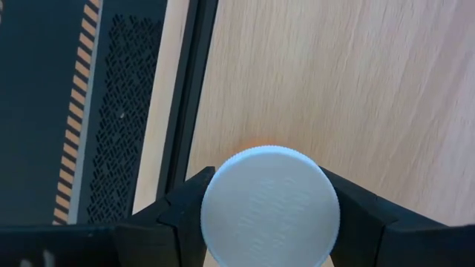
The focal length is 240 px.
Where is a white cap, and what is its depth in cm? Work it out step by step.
Position in the image: (271, 208)
Endpoints: (202, 206), (338, 206)
Size in pixels = 338 - 202 = 136 px
Real size: about 4.2 cm
Distance from the camera = focal length * real size / size in pixels = 240 * 4.2 / 136 = 7.4 cm
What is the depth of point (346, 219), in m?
0.08
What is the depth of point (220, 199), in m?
0.07
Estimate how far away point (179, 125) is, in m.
0.16
